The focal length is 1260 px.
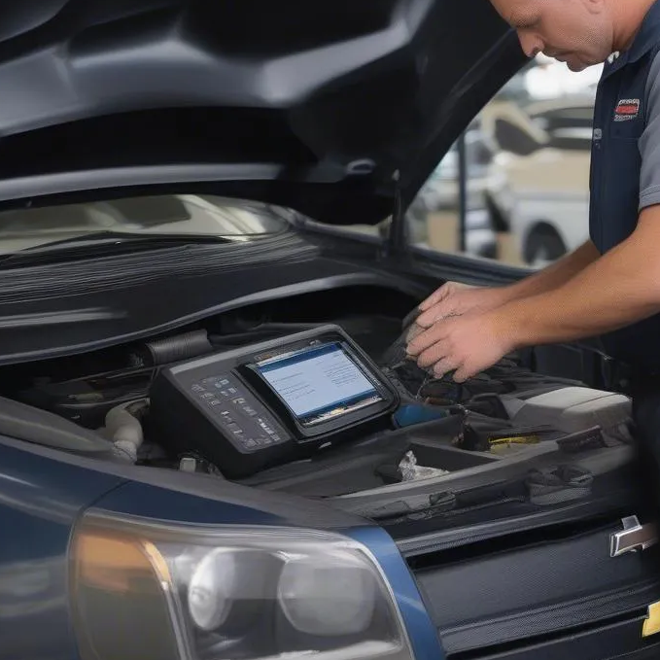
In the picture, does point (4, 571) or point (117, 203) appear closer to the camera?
point (4, 571)

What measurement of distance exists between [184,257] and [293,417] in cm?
74

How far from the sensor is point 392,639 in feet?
4.47

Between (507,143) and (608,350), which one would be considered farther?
(507,143)

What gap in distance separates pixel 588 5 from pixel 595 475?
2.01 ft

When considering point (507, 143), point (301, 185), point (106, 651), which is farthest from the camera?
point (507, 143)

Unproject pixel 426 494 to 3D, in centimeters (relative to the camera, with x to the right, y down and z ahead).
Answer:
(12, 21, 161)

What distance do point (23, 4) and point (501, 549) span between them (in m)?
1.03

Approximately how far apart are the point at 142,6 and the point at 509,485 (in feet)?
3.33

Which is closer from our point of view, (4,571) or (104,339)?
(4,571)

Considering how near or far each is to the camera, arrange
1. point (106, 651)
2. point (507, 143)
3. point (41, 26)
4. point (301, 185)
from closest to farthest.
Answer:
point (106, 651) < point (41, 26) < point (301, 185) < point (507, 143)

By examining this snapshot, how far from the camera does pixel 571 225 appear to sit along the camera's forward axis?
849 cm

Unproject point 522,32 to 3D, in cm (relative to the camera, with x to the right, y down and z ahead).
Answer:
(25, -38, 160)

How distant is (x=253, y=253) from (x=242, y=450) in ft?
2.95

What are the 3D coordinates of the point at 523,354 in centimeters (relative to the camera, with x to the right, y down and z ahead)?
(38, 5, 249)

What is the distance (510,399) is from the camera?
6.81 ft

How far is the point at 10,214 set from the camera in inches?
94.3

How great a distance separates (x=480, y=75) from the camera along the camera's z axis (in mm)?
2344

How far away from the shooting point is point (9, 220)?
2.39m

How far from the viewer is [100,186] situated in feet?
7.73

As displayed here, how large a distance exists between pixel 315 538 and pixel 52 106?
1.05 m

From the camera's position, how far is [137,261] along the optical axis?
2.41 metres

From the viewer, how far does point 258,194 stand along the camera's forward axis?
8.70 ft
